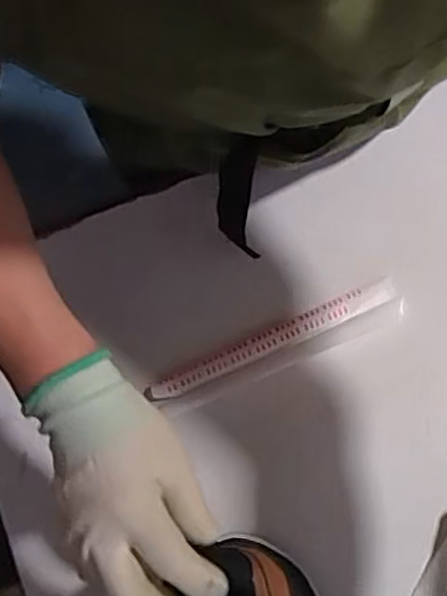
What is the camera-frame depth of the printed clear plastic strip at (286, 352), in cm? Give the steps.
Edges: (153, 400), (397, 295)
Real size across the view ≈ 21.8 cm
Size in the image = √((397 - 153)² + (400 - 295)²) = 266 px
Focal length ≈ 650 px
Depth = focal length · real size / size in the image = 650 · 21.8 / 266 = 53.3 cm
